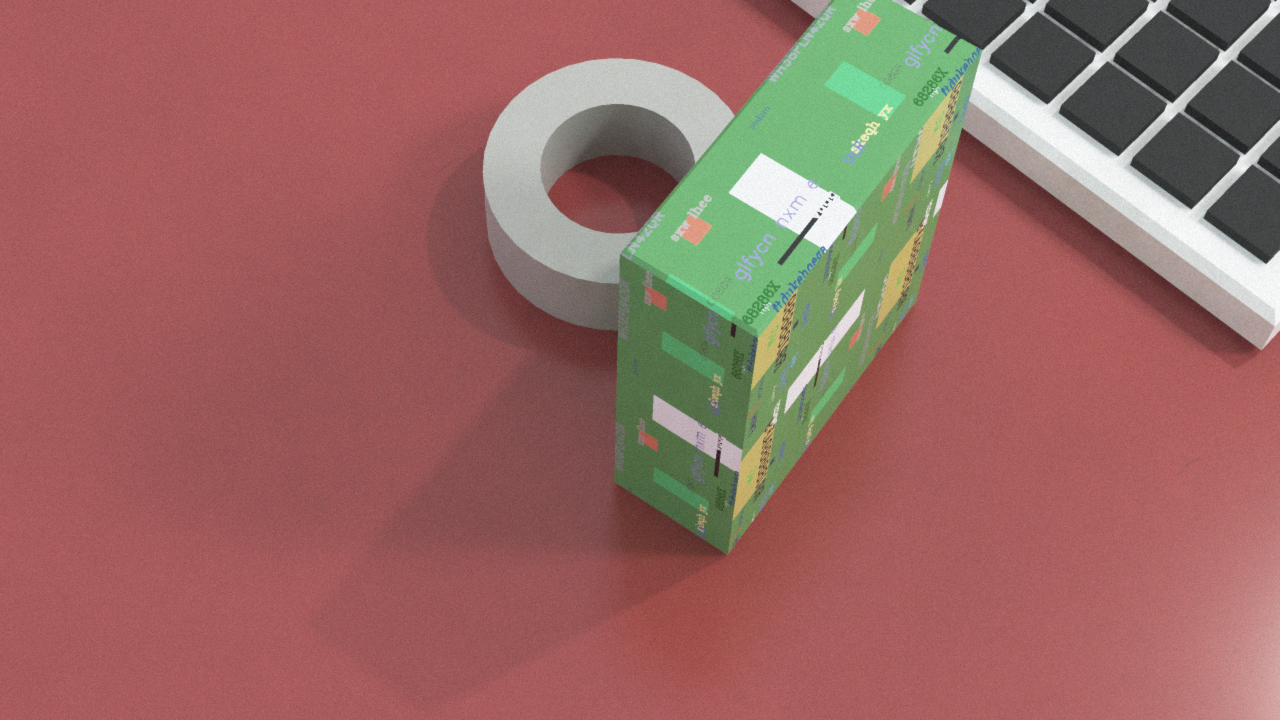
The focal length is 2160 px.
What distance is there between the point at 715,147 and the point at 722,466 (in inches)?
2.46

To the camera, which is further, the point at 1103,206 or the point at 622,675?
the point at 1103,206

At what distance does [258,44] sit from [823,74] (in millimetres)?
161

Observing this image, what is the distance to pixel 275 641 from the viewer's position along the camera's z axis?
41.3 cm

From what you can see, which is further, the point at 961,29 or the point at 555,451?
the point at 961,29

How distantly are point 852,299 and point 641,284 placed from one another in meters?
0.053

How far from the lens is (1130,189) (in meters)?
0.450

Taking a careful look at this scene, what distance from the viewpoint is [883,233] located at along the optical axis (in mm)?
387

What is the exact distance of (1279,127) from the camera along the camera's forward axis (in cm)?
45.9

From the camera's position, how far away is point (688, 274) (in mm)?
351

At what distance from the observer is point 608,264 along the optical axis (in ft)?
1.420

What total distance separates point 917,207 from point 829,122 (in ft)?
0.133

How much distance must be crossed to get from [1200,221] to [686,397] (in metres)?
0.132

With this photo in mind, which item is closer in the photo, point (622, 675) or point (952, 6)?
point (622, 675)

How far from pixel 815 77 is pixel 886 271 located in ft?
0.168

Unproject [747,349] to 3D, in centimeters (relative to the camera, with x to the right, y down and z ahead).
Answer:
(1.8, -0.2, 35.2)

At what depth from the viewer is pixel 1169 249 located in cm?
44.6

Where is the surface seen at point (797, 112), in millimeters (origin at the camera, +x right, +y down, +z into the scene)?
(27, -42, 367)

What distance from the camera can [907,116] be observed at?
36.7cm

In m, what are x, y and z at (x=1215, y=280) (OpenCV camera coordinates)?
(0.118, -0.016, 0.442)

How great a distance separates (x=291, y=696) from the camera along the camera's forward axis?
40.8cm
